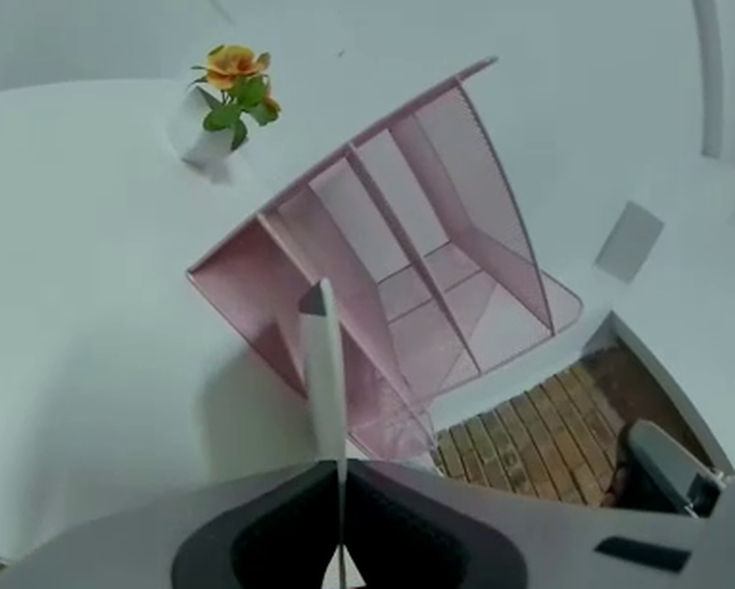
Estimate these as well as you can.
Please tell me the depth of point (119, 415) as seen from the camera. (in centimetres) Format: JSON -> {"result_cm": 10.6}
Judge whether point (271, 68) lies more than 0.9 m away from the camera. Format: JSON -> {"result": false}
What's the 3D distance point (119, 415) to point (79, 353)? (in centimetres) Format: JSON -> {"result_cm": 3.8}
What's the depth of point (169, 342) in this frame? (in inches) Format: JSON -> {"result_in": 6.2}
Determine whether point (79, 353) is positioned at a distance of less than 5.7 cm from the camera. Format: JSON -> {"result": false}
